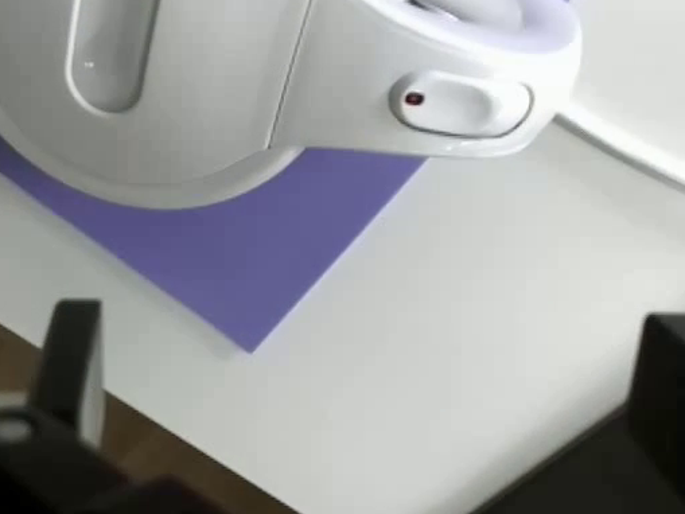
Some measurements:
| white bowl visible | false |
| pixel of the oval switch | (466, 104) |
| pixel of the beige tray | not in view |
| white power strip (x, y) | can't see any white power strip |
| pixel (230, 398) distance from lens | 55.1cm |
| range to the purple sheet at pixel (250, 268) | 50.2cm |
